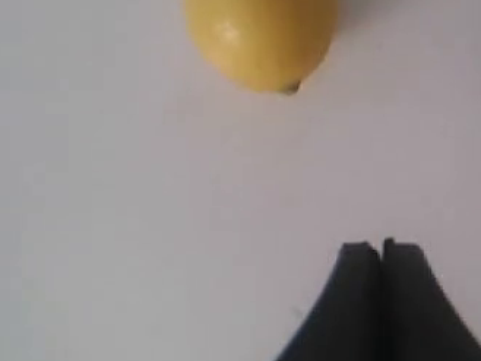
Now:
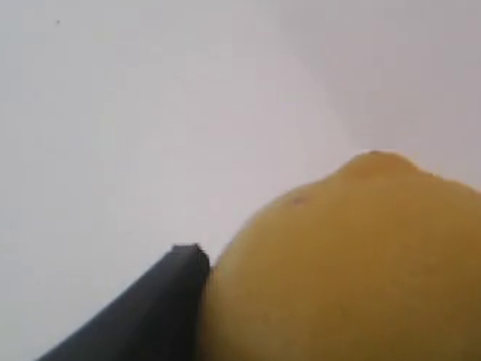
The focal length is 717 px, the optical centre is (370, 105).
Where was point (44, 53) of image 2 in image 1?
out of view
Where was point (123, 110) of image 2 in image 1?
[75, 22]
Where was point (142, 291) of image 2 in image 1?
on the gripper
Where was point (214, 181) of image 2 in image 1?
[139, 67]
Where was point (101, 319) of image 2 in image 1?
on the gripper
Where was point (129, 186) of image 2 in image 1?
[79, 74]
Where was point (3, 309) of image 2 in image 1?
out of view
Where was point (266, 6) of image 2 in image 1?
out of view
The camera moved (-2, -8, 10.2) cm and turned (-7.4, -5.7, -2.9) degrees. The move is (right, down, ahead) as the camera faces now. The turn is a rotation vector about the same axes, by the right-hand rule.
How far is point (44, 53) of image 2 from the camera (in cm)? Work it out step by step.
In image 1: out of view, so can't triangulate
Depth by eye: about 20.3 cm
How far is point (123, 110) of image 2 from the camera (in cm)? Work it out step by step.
In image 1: (75, 22)
Lens distortion: small
Corrected for the turn = (75, 22) rotated by (7.4, 5.7, 2.9) degrees = (156, -82)
Shift in y = -82 - 110 = -192 px
Pixels from centre = -82 - 105 = -187 px
Depth = (focal length * move down - pixels from centre * move ahead) / shift = (717 * (-8) - (-187) * 10.2) / (-192) = (-5736 - (-1907.4)) / (-192) = -3828.6 / (-192) = 19.9 cm
